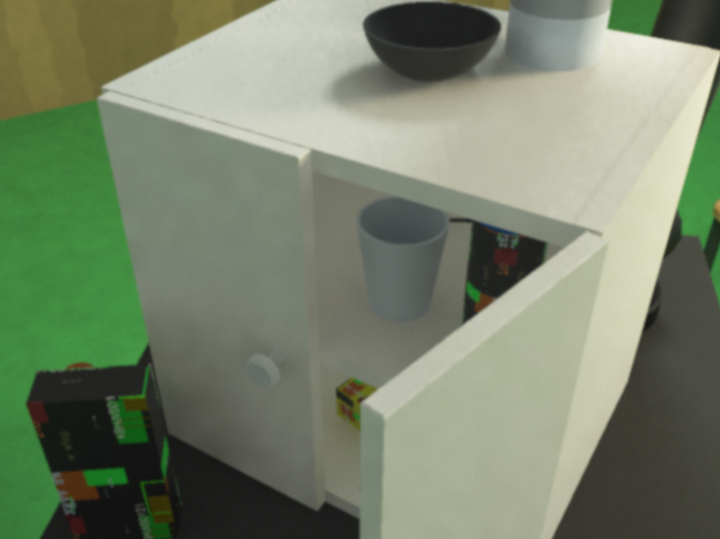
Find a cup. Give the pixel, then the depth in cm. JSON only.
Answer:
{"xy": [401, 266], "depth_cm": 61.2}

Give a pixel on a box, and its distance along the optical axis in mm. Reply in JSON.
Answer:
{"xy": [107, 451], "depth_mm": 638}

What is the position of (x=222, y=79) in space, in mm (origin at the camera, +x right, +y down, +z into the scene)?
(-106, -146, 614)

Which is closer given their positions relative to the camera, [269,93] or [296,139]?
[296,139]

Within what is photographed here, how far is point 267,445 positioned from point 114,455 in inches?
5.48

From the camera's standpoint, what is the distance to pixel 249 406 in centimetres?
70.1

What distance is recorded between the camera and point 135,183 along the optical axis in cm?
61.9

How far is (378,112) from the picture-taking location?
568mm

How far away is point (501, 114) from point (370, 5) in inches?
9.65

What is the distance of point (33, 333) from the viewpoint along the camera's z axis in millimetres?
2055

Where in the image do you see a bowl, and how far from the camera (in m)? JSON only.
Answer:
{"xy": [431, 33], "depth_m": 0.649}

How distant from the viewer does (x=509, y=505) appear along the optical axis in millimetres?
512

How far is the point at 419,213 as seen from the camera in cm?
65.7

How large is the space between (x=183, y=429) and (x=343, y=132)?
0.387m

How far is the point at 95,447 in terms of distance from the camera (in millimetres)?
634

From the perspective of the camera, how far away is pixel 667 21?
73.6cm

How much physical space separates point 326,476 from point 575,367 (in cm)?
33.4

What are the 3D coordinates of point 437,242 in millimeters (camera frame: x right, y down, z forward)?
(59, -20, 610)
